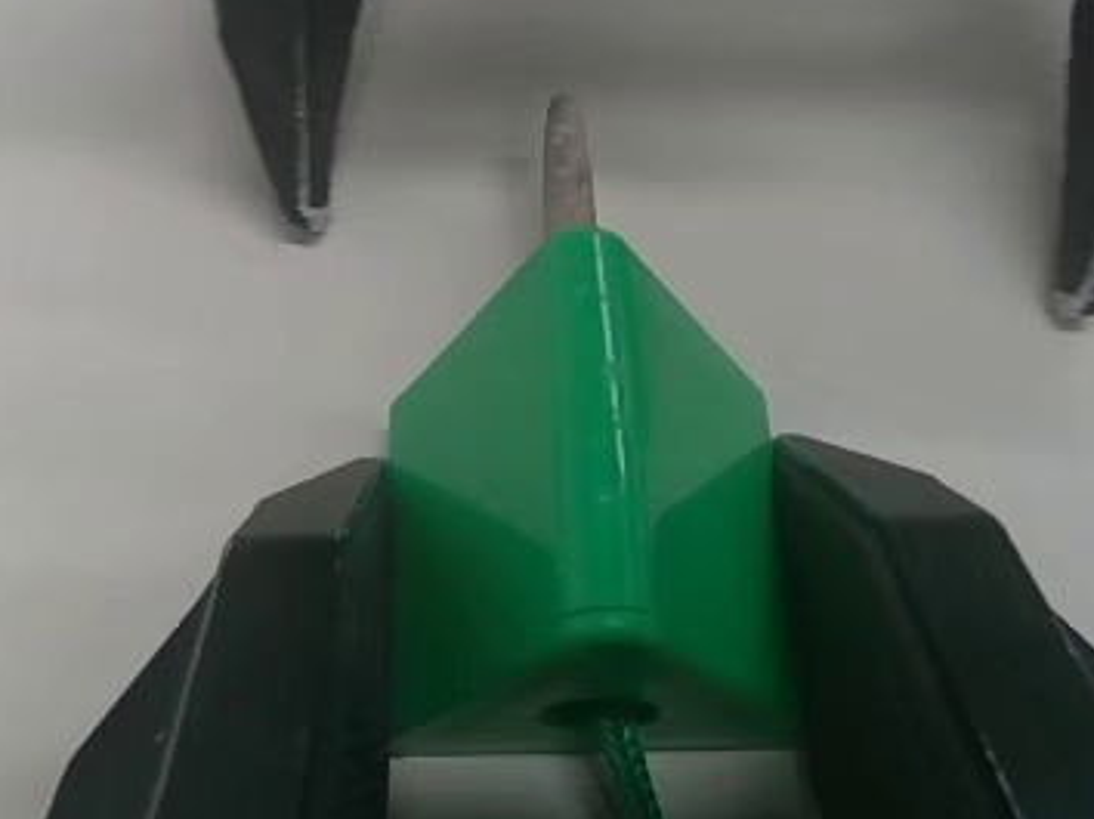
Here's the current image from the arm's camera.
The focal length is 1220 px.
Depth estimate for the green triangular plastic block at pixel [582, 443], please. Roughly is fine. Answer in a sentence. Looking through the camera, the green triangular plastic block at pixel [582, 443] is about 8 cm away.
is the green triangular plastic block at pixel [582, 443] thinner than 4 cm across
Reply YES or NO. YES
